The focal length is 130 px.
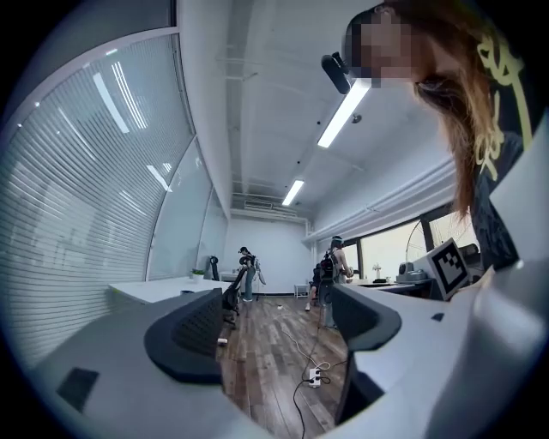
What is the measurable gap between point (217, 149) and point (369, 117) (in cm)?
268.4

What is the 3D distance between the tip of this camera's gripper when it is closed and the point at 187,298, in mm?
80

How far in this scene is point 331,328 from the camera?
169.6 centimetres

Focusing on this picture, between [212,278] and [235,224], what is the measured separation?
2039mm

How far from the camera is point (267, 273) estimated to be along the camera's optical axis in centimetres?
407.4

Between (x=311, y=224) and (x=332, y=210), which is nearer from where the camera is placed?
(x=332, y=210)

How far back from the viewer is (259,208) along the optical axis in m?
4.273

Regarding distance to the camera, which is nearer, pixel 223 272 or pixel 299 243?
pixel 223 272

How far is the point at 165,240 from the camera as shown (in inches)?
38.43

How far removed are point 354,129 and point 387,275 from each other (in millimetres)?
2966

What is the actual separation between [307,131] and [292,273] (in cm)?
414.2

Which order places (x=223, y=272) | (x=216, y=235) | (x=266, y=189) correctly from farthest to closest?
1. (x=266, y=189)
2. (x=223, y=272)
3. (x=216, y=235)

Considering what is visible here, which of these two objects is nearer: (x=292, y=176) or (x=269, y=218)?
(x=292, y=176)

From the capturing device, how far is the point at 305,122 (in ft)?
6.448

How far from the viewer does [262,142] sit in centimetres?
246.8

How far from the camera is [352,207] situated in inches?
111.41

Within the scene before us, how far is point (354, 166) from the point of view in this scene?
243.7 centimetres

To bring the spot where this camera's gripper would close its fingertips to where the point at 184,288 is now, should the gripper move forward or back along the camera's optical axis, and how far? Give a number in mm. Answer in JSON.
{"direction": "forward", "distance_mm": 706}

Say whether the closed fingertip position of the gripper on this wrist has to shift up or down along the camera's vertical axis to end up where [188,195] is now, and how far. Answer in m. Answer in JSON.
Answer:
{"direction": "up", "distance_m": 0.346}

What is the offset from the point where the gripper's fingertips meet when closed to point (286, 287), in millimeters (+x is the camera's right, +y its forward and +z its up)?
(364, 3973, -2231)

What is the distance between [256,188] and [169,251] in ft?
10.817

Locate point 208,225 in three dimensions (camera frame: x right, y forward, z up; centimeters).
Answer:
(-124.9, 221.9, -8.6)

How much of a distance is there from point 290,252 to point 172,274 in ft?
12.394

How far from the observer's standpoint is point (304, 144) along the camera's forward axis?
2.442 metres

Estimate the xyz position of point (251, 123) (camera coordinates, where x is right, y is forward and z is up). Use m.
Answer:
(-0.441, 2.021, 1.768)

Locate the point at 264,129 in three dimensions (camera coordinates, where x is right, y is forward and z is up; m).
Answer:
(-0.216, 2.177, 1.739)

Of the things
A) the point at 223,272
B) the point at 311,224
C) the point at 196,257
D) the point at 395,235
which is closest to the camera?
the point at 196,257
